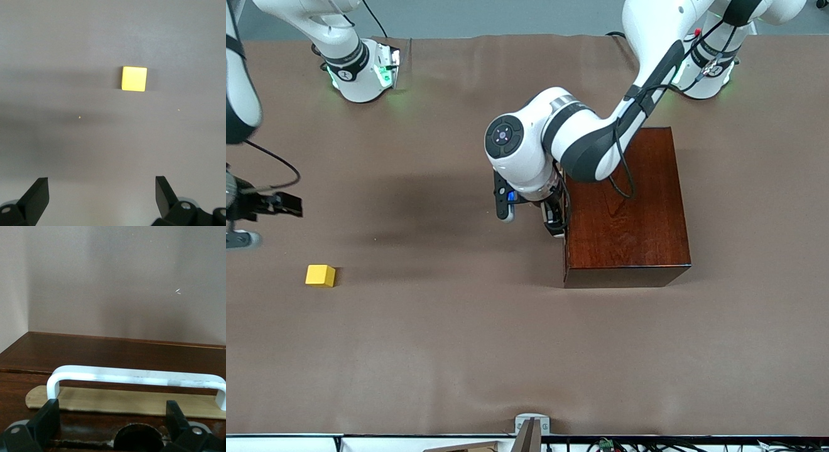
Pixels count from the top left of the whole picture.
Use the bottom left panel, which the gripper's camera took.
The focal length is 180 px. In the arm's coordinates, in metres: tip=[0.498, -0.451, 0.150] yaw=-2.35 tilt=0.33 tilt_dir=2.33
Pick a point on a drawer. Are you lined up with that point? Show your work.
Drawer: pixel (136, 400)
Going straight down, the gripper lands at: (112, 410)
Error right in the image ≈ 0.023 m
Error up in the image ≈ 0.004 m
Image right, in the arm's axes = (cos(yaw), sin(yaw)) = (cos(-2.35), sin(-2.35)) = (-0.703, -0.711)
Image up, in the arm's axes = (-sin(yaw), cos(yaw)) = (0.711, -0.703)
Move = error right · image right + error up · image up = 0.023 · (-0.703, -0.711) + 0.004 · (0.711, -0.703) = (-0.013, -0.019) m
Target = tip + move = (0.498, -0.451) + (-0.013, -0.019) = (0.485, -0.470) m
Distance to move = √((-0.013)² + (-0.019)²) = 0.023 m
Lined up (within 0.02 m)? 0.023 ≥ 0.02, so no
